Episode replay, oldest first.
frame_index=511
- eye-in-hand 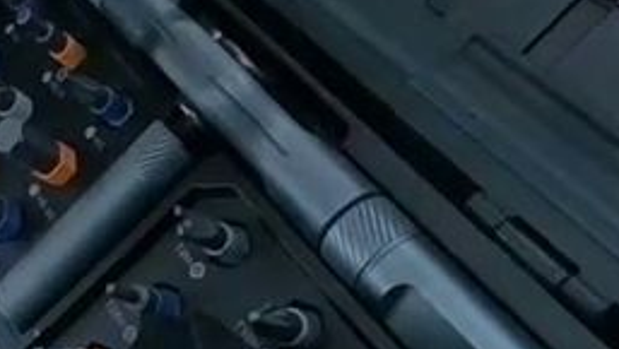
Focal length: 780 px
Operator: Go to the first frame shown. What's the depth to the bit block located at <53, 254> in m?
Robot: ~0.137 m
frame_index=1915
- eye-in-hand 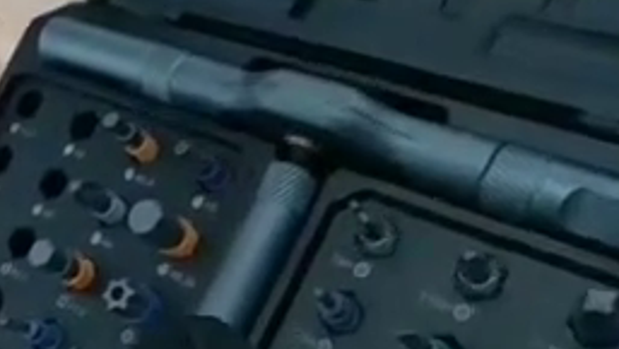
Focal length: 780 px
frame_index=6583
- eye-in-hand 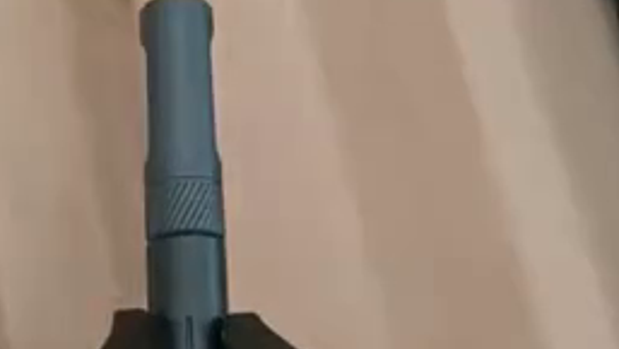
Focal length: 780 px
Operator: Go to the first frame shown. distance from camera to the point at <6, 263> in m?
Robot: ~0.144 m
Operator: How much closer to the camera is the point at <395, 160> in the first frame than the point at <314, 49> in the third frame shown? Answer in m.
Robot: 0.078 m
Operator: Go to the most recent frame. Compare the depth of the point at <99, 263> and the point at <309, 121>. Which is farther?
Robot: The point at <309, 121>
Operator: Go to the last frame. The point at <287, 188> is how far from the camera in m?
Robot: ~0.191 m
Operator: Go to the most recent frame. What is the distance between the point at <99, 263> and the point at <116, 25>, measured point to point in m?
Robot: ~0.059 m
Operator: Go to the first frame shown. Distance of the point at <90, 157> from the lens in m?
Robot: ~0.148 m
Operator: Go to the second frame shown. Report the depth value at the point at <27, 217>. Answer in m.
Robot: ~0.164 m
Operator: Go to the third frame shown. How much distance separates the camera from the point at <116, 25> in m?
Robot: ~0.186 m
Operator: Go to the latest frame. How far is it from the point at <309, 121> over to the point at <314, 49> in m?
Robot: ~0.020 m
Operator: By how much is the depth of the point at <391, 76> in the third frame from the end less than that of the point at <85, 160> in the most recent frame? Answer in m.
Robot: 0.038 m
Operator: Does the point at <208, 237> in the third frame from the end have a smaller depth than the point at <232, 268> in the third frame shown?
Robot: Yes
